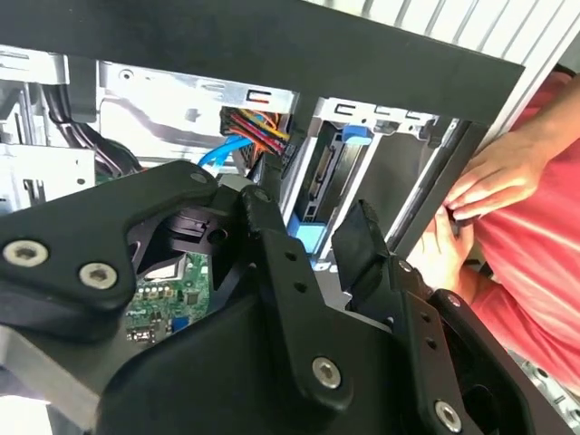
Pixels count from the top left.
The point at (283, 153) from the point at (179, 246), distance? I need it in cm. 8.2
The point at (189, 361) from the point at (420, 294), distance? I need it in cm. 8.2
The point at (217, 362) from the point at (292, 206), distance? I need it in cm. 18.5
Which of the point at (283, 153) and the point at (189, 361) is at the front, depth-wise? point at (189, 361)
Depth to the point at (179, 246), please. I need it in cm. 10.8
